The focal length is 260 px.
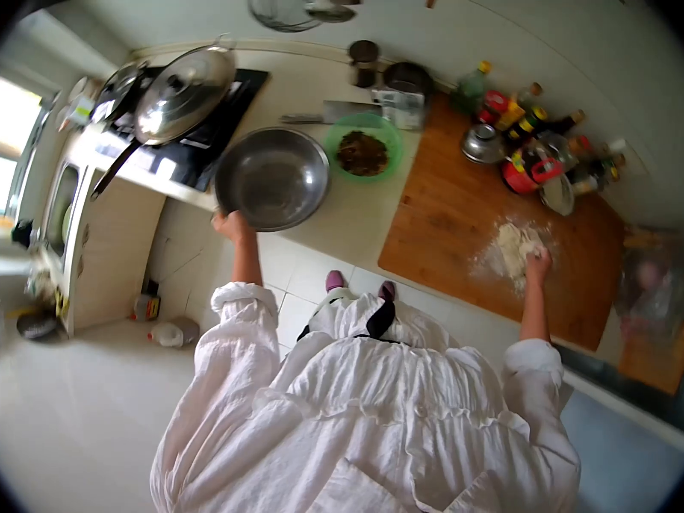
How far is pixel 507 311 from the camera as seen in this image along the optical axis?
2.082ft

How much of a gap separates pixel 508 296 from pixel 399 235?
36.5 cm

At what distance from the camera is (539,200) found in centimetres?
63.1

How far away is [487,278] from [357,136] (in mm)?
515

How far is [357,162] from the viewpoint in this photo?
0.65 m

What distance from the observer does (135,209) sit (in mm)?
846

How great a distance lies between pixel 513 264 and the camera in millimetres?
614

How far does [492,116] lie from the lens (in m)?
0.57

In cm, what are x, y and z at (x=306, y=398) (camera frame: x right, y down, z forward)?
(-3.0, 11.8, 19.5)

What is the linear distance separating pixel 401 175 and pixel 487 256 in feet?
1.04

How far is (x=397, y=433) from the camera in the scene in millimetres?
168

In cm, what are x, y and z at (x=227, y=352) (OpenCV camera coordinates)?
(-15.1, 12.7, 30.6)

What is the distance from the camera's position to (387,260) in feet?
2.14

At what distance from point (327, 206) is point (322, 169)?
4.09 inches

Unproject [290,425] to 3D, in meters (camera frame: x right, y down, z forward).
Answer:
(-0.041, 0.134, 0.174)

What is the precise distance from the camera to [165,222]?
1443 mm

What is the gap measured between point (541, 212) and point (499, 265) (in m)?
0.25
